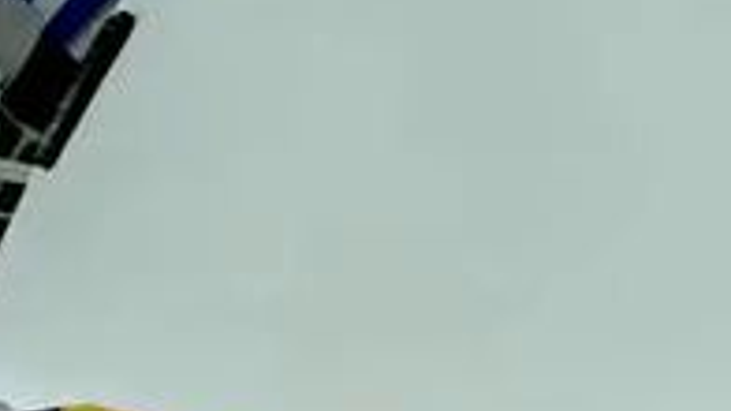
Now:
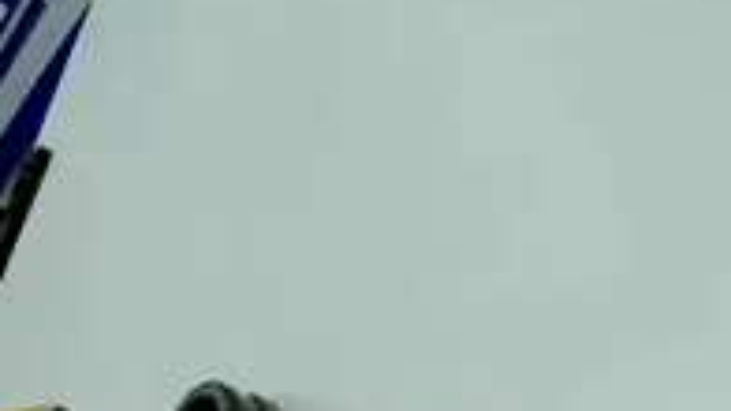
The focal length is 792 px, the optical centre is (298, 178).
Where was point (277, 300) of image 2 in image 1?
[464, 357]
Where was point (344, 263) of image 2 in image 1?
[597, 344]
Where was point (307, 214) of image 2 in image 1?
[527, 233]
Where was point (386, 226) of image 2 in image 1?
[683, 310]
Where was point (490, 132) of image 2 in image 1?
out of view
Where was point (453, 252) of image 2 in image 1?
out of view
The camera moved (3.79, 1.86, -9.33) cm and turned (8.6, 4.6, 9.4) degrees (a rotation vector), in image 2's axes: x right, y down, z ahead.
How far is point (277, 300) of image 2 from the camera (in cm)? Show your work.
In image 1: (464, 357)
Lens distortion: small
Corrected for the turn = (464, 357) rotated by (-8.6, -4.6, -9.4) degrees = (442, 457)
Parallax in x = 442 − 277 = 165 px
Pixels from centre = 442 − 298 = 144 px
Depth = (focal length × move right − pixels from centre × move ahead) / parallax = (792 × 3.79 − 144 × (-9.33)) / 165 = (3001.68 − (-1343.52)) / 165 = 4345.2 / 165 = 26.3 cm
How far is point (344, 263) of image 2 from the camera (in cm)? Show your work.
In image 1: (597, 344)
Lens distortion: too large to triangulate
Depth ≈ 23.2 cm
